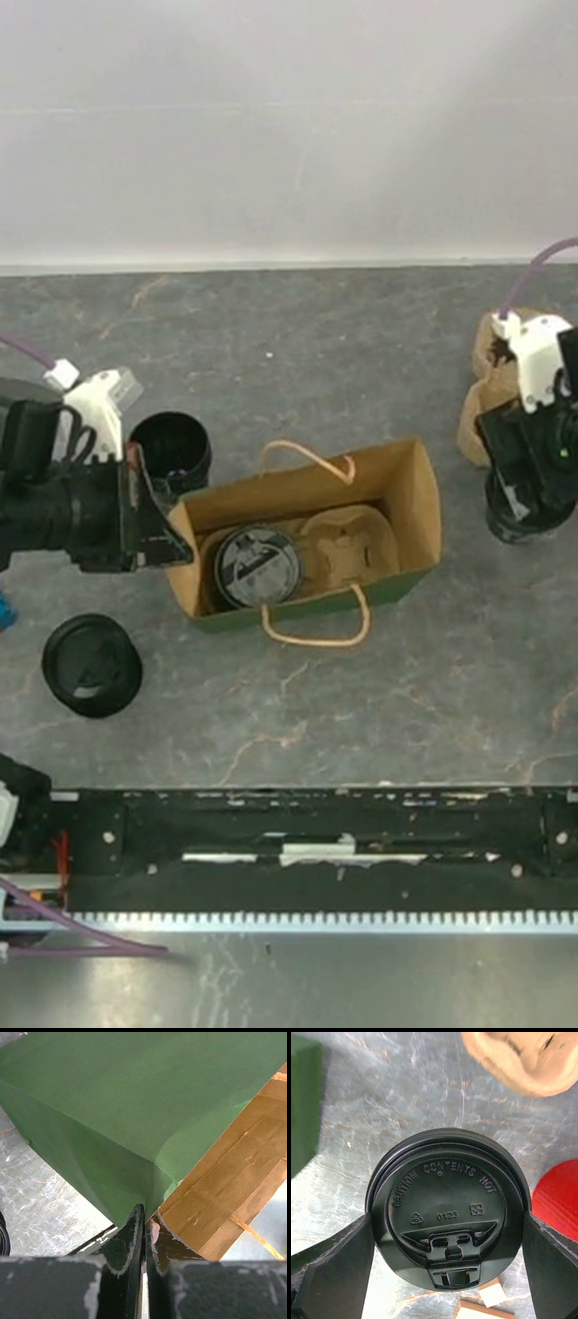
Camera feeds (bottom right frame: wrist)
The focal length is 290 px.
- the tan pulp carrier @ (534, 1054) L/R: Right.
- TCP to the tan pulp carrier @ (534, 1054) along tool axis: 0.172 meters.
